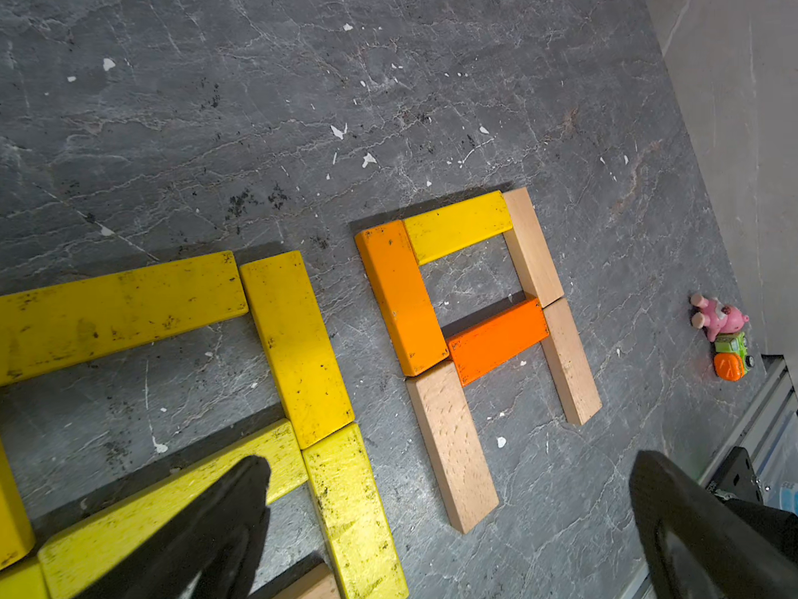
Distance from the jaw tips to the orange bar located at (x=501, y=337) along the approach axis (cm)? Digits only.
Answer:
15.7
How far above or below the gripper's pointing line is the yellow block located at (x=32, y=332) in the wrist camera image (cm)? Digits only. Positive means up.
Answer:
0.2
What is the lateral distance, with direction, from the gripper tips to the orange bar located at (x=501, y=337) (cm)? Digits only. Use signs: + is right.
Answer:
3.5
Does the TCP fall short of the yellow block located at (x=32, y=332) after 7 cm along its heading?
Answer:
no
How much do the fingers need to go left or right to get in line with the yellow block located at (x=32, y=332) (cm)? Digits only. Positive means right.
Answer:
-15.9
